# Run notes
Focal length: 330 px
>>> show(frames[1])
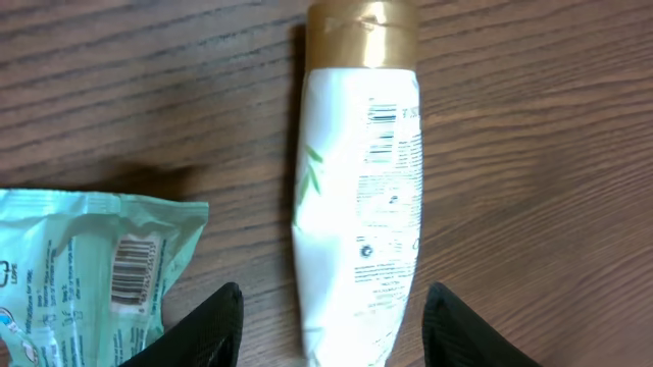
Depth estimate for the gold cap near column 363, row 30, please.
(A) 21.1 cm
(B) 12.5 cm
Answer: (B) 12.5 cm
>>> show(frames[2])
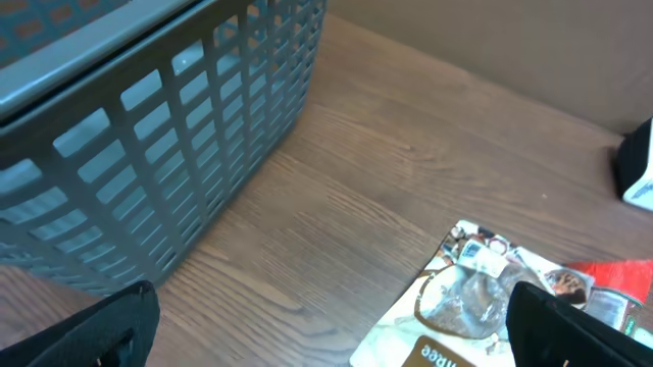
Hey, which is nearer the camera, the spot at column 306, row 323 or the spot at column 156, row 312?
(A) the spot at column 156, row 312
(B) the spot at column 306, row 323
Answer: (A) the spot at column 156, row 312
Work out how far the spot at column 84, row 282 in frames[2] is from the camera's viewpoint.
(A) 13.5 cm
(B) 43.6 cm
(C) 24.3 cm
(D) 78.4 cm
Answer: (C) 24.3 cm
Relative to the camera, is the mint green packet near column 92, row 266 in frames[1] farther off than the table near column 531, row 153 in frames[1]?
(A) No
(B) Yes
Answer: (A) No
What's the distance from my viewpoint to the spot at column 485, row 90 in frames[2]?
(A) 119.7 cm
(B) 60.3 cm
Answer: (B) 60.3 cm
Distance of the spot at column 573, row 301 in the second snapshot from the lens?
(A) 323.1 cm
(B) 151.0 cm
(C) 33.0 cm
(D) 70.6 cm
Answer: (C) 33.0 cm
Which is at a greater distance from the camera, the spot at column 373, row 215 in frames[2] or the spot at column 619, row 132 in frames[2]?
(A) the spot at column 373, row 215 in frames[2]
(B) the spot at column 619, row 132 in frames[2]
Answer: (B) the spot at column 619, row 132 in frames[2]
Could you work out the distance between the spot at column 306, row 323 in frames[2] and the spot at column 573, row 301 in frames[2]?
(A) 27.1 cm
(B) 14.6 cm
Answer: (A) 27.1 cm
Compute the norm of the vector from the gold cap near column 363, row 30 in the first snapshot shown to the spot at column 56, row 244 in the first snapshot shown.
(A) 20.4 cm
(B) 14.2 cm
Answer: (B) 14.2 cm
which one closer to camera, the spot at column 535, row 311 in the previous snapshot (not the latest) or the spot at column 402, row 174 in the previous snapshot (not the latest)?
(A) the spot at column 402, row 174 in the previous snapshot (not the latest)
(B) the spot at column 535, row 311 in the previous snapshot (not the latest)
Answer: (A) the spot at column 402, row 174 in the previous snapshot (not the latest)
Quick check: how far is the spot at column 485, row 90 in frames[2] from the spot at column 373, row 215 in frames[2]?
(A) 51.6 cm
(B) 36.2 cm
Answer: (B) 36.2 cm
